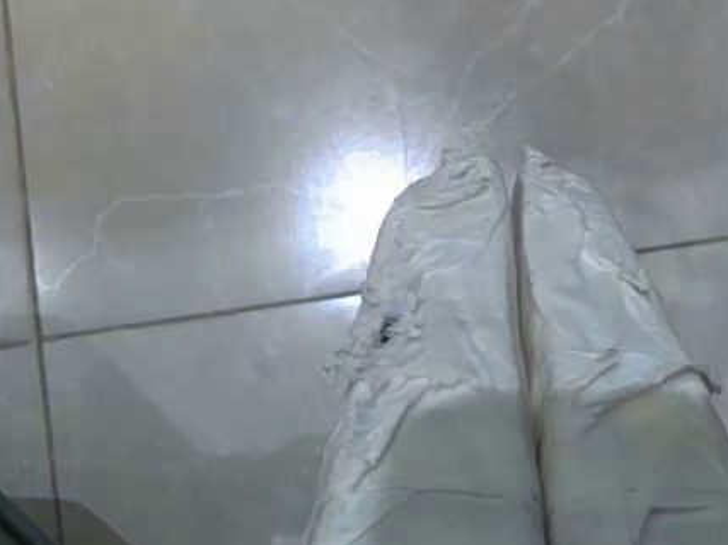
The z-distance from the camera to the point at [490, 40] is 25.9 in.
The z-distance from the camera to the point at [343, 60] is 26.1 in.
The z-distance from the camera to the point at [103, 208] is 26.0 in.
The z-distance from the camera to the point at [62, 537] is 25.5 in.
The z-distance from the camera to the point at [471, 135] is 26.2 in.
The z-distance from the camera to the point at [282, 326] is 25.6 in.
